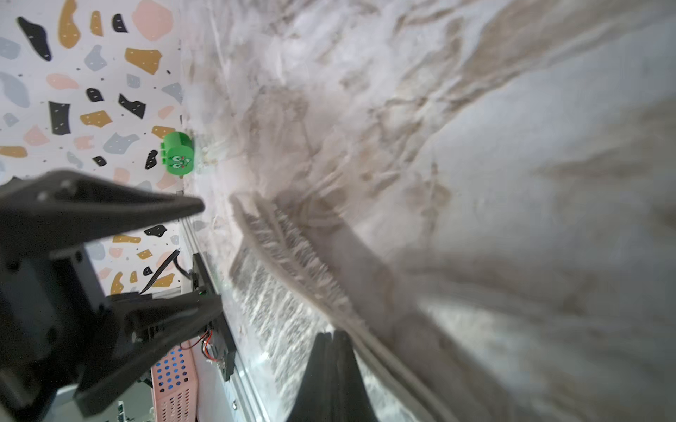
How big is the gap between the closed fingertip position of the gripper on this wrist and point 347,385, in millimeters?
30

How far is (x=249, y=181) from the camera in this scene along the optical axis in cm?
21.8

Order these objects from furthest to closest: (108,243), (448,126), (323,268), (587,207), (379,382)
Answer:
(108,243) > (323,268) > (379,382) > (448,126) > (587,207)

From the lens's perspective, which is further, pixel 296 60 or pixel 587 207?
pixel 296 60

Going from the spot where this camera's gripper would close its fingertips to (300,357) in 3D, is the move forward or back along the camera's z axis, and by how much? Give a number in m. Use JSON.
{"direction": "forward", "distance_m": 0.073}

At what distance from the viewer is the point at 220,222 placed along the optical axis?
30.4 centimetres

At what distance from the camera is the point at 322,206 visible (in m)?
0.137

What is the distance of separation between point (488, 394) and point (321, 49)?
0.156m

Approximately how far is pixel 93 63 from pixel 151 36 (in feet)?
0.331

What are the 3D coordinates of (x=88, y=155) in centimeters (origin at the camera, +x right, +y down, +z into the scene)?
(-46.1, -9.5, 44.5)

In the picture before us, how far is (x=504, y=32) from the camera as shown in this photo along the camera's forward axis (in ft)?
0.218

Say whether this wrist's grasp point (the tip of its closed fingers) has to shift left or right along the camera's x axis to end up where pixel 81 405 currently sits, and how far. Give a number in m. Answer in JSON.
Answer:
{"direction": "left", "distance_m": 0.126}

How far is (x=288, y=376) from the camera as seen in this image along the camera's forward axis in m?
0.183

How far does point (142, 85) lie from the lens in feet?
1.464

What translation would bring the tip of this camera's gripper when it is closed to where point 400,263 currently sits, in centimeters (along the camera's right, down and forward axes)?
(2.8, -2.9, 0.5)

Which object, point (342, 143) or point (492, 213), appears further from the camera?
point (342, 143)

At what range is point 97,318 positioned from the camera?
153mm

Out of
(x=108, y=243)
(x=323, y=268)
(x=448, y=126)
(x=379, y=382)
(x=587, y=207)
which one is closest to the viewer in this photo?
(x=587, y=207)

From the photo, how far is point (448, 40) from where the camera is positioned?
78 millimetres

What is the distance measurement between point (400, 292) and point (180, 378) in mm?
668

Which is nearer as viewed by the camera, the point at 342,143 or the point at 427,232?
the point at 427,232

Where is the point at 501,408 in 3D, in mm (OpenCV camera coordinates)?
(54, 59, 75)

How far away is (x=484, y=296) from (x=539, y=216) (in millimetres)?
28

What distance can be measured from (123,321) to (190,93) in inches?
13.02

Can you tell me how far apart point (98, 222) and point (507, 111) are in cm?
16.6

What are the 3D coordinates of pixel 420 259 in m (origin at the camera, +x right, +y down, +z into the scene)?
(0.034, 0.018, 0.092)

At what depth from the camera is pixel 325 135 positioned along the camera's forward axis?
0.425 feet
